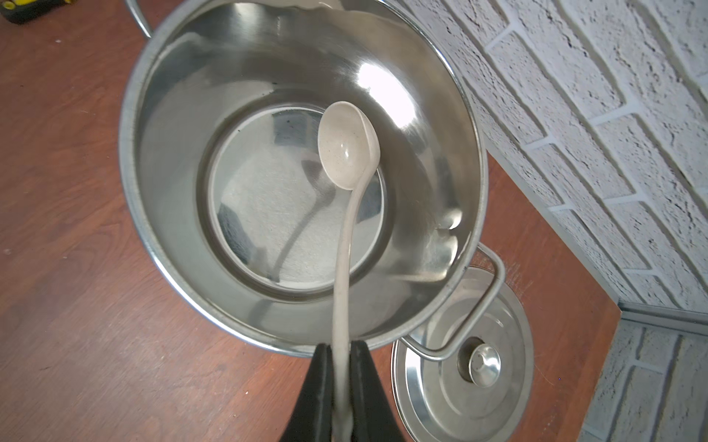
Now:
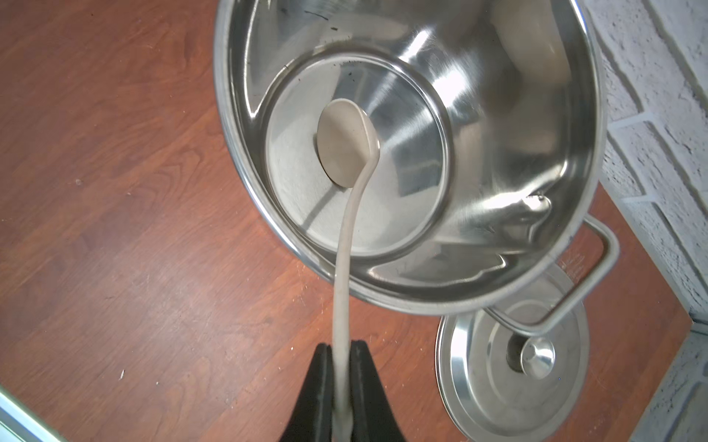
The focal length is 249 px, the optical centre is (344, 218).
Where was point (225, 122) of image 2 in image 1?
[133, 208]
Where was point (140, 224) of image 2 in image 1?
[78, 287]
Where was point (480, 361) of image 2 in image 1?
[433, 377]
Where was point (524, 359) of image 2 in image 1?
[473, 369]
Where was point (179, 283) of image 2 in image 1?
[123, 342]
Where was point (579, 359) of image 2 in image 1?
[525, 361]
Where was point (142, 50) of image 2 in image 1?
[77, 115]
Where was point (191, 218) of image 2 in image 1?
[134, 275]
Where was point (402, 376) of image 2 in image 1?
hidden
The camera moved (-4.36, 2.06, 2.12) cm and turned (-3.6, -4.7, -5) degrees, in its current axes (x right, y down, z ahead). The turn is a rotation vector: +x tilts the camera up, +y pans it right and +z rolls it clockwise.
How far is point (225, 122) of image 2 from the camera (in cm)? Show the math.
Same point in image 1: (133, 208)
Lens distortion: small
Without the rotation = (133, 208) rotated by (3.6, 4.7, 5) degrees = (167, 177)
Shift in x = 167 − 225 = -58 px
Pixels from centre = 167 − 344 = -177 px
Depth = (focal length × move right − pixels from centre × move ahead) ÷ shift = (249 × (-4.36) − (-177) × 2.12) ÷ (-58) = (-1085.64 − (-375.24)) ÷ (-58) = -710.4 ÷ (-58) = 12.2 cm
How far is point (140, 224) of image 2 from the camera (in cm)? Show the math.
Same point in image 1: (78, 287)
Lens distortion: small
Without the rotation = (78, 287) rotated by (3.6, 4.7, 5) degrees = (117, 245)
Shift in x = 117 − 140 = -23 px
Pixels from centre = 117 − 344 = -227 px
Depth = (focal length × move right − pixels from centre × move ahead) ÷ shift = (249 × (-4.36) − (-227) × 2.12) ÷ (-23) = (-1085.64 − (-481.24)) ÷ (-23) = -604.4 ÷ (-23) = 26.3 cm
